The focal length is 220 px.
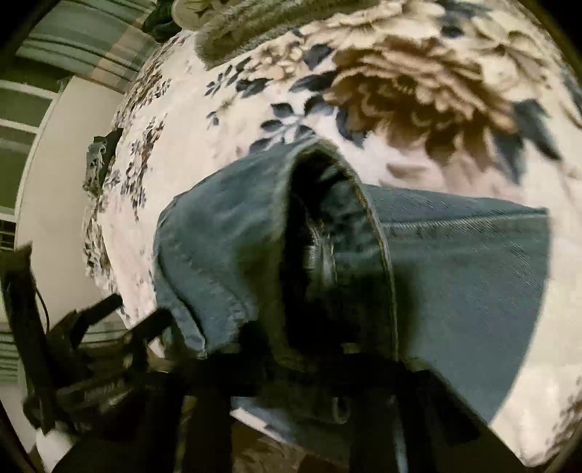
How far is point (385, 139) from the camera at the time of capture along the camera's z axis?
131mm

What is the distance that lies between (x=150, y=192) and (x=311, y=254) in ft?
1.007

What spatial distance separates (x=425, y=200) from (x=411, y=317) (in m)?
0.075

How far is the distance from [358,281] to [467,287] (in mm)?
74

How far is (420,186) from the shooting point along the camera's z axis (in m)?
0.122

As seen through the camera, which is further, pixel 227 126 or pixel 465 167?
pixel 227 126

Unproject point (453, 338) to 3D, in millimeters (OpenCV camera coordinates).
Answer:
(106, 60, 107)

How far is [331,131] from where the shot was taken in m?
0.151

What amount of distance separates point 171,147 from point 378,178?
0.295 m

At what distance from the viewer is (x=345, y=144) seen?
0.146m

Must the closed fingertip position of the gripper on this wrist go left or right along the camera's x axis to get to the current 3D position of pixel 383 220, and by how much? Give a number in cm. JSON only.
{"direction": "right", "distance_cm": 5.6}

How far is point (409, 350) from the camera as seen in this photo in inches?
4.83

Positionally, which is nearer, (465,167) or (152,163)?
(465,167)

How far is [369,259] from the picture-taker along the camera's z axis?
11.9 centimetres

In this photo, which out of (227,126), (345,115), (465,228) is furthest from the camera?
(227,126)

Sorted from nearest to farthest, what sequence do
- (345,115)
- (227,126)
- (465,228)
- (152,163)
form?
(465,228) → (345,115) → (227,126) → (152,163)

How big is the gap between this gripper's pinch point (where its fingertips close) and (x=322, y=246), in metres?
0.041

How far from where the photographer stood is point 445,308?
0.111m

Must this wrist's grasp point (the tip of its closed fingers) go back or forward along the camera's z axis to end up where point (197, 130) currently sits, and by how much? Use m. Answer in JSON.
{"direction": "forward", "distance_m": 0.108}

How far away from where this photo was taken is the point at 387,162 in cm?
13.2

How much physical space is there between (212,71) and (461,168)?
0.343 metres

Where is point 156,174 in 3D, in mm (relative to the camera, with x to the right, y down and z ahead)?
(-217, -116, 285)

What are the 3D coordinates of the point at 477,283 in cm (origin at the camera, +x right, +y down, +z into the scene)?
(11.4, 2.3, 9.9)

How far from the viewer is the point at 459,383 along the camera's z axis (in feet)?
0.334

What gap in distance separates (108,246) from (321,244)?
0.590 meters

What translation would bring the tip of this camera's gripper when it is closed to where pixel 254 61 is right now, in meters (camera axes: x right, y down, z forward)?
(-0.049, -0.268, 0.067)

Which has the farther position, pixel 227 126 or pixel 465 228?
pixel 227 126
